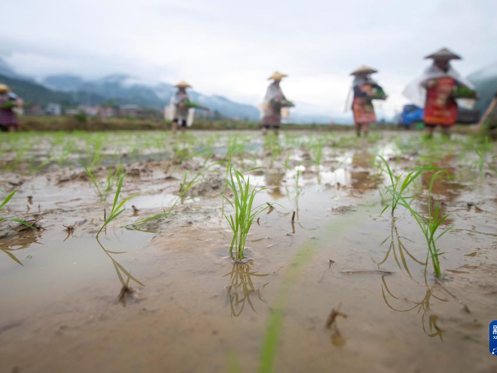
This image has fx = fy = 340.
What does the straw hat seen at (443, 55) measure lengthwise? -> 0.52m.
